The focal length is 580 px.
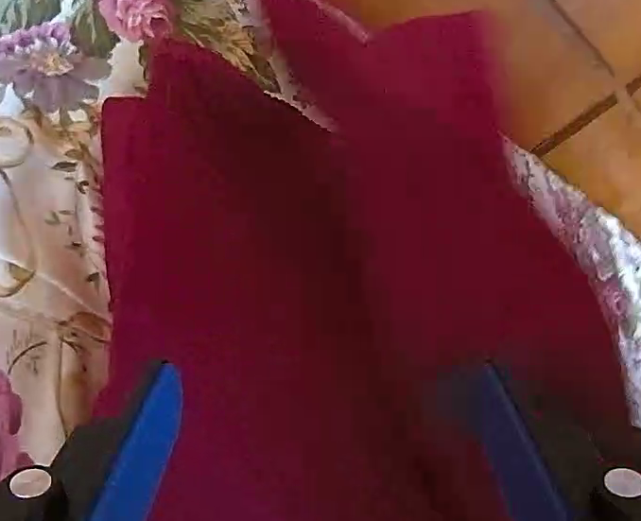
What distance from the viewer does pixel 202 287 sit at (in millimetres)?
231

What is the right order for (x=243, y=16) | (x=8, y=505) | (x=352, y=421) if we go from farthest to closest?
1. (x=243, y=16)
2. (x=352, y=421)
3. (x=8, y=505)

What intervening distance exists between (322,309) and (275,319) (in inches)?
1.03

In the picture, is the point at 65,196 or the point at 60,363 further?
the point at 65,196

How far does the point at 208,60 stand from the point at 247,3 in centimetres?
10.3

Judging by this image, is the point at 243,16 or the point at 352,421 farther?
the point at 243,16

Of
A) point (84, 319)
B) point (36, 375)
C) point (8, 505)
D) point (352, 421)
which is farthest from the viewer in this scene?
point (352, 421)

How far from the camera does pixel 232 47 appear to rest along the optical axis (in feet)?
1.116

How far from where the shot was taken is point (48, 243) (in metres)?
0.206

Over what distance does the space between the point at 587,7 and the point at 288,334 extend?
0.537 meters

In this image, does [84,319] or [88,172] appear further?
[88,172]

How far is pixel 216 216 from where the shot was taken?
0.833 ft

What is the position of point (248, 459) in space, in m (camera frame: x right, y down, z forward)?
(-0.026, 0.072, 0.203)

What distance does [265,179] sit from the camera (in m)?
0.282

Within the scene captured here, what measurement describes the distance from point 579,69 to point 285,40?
0.434 meters

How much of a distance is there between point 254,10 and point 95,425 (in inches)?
13.66

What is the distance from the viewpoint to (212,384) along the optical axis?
211mm

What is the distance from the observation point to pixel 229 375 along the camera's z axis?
0.712ft

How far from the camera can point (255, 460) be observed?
0.204 m

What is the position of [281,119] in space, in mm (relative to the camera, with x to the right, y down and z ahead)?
(-21, -76, 311)

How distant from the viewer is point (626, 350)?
606 millimetres

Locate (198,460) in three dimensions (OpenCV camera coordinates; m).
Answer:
(-0.042, 0.070, 0.192)

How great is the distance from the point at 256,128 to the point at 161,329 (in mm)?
129
